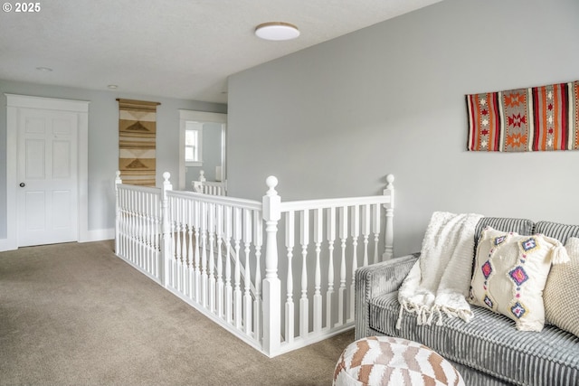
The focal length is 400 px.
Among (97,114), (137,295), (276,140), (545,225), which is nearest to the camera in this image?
(545,225)

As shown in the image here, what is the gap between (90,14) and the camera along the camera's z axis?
3.00 meters

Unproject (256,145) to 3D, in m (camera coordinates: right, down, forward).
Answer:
(-0.38, -0.54, 4.63)

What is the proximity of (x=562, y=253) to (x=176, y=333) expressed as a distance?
92.0 inches

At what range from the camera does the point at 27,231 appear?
5.62 metres

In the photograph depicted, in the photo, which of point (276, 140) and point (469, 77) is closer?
point (469, 77)

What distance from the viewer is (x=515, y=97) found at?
7.86 feet

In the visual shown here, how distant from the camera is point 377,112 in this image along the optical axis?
3.21 m

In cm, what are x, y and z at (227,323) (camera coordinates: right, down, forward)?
(-44, 92, 284)

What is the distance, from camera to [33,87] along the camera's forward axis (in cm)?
554

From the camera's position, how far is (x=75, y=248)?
558 cm

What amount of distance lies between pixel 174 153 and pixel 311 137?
3650 millimetres

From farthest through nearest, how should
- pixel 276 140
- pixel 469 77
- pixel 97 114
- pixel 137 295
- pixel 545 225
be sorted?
pixel 97 114 → pixel 276 140 → pixel 137 295 → pixel 469 77 → pixel 545 225

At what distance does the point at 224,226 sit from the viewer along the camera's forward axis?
9.51 ft

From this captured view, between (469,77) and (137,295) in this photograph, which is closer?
(469,77)

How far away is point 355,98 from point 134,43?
82.0 inches

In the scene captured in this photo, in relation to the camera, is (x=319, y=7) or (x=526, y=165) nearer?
(x=526, y=165)

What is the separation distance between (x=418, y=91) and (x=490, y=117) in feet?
1.90

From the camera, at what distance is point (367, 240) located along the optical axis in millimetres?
3086

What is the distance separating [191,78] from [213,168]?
3881mm

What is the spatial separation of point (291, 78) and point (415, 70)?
59.1 inches

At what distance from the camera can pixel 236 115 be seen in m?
4.95

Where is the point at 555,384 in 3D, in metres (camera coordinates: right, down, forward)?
(1.00, 0.72, 1.50)
